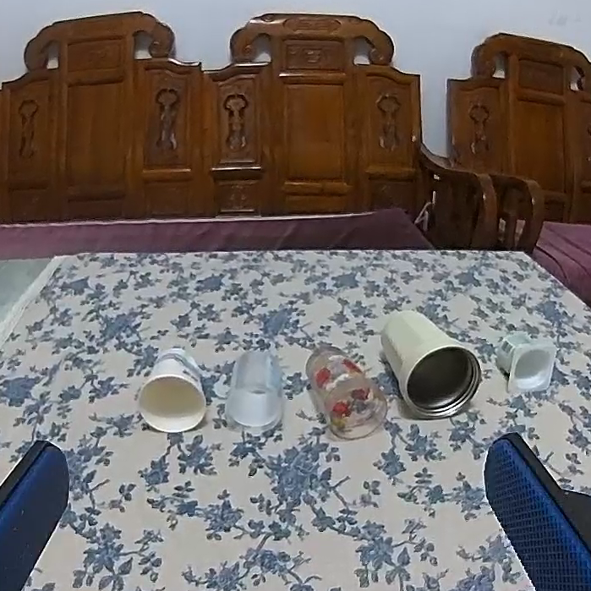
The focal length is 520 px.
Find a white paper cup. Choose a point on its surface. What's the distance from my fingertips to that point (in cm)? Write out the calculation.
Where the fingertips would meet: at (278, 431), depth ≈ 13.1 cm
White paper cup: at (173, 406), depth ≈ 53.0 cm
Forward = object depth − fingertip depth = 53.0 − 13.1 = 39.9 cm
Right of the fingertips ≈ -11.0 cm
Down from the fingertips ≈ 8.1 cm
Total distance = √(forward² + right² + down²) = √(39.9² + (-11.0)² + 8.1²) = 42.2 cm
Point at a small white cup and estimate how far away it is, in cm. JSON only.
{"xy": [525, 356], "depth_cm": 58.7}
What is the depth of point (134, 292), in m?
0.845
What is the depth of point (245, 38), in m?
1.509
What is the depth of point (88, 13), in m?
1.472
